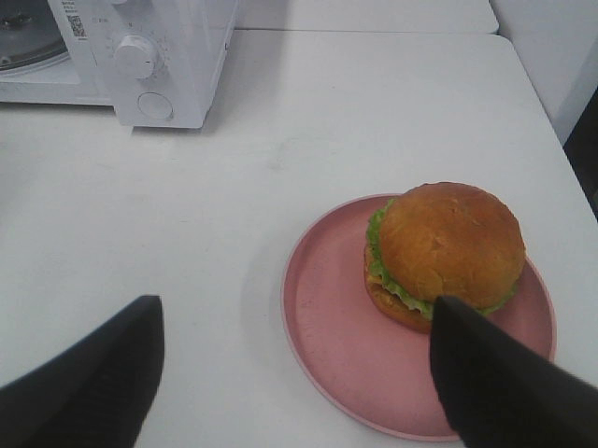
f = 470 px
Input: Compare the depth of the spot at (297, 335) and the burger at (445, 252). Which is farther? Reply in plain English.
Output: Of the spot at (297, 335) and the burger at (445, 252), the more distant from the viewpoint is the spot at (297, 335).
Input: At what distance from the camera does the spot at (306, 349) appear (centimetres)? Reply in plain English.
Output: Relative to the camera, the spot at (306, 349) sits at a depth of 36.5 centimetres.
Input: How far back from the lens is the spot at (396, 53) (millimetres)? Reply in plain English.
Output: The range from the camera to the spot at (396, 53) is 647 millimetres.
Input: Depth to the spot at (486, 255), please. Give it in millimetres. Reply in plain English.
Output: The spot at (486, 255) appears at a camera distance of 318 millimetres.
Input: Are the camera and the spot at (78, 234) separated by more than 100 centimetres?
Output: No.
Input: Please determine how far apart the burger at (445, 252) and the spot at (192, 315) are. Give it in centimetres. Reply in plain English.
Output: Measured in 3D, the distance from the burger at (445, 252) to the spot at (192, 315) is 21.0 centimetres.
